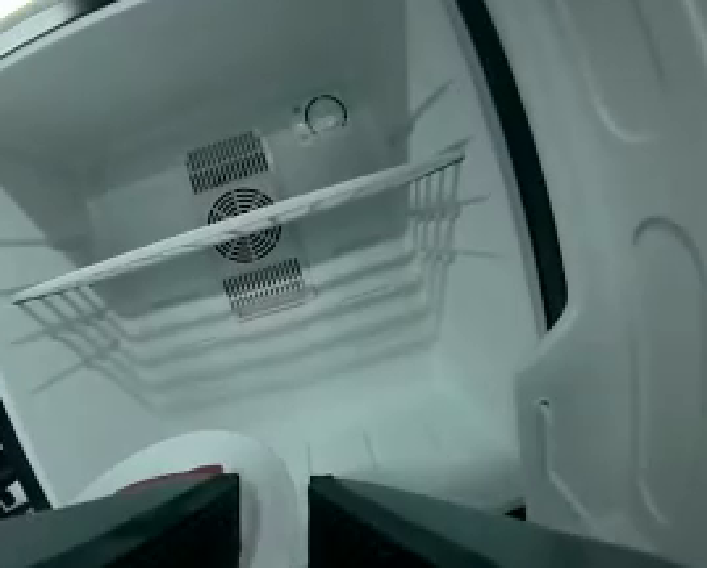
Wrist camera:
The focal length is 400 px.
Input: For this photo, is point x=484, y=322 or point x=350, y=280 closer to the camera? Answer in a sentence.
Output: Between point x=350, y=280 and point x=484, y=322, the nearer to the camera turns out to be point x=484, y=322.
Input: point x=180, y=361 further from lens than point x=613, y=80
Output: Yes
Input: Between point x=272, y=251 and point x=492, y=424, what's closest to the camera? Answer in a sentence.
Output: The nearer to the camera, of point x=272, y=251 and point x=492, y=424, is point x=492, y=424.
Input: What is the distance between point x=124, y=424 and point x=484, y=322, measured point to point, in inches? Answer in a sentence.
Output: Measured in 3D, the distance from point x=124, y=424 to point x=484, y=322 is 13.9 inches.
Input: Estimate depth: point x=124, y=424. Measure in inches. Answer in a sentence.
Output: The distance between the lens and point x=124, y=424 is 13.6 inches.
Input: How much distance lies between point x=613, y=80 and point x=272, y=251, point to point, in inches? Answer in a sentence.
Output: The distance of point x=613, y=80 from point x=272, y=251 is about 13.7 inches.
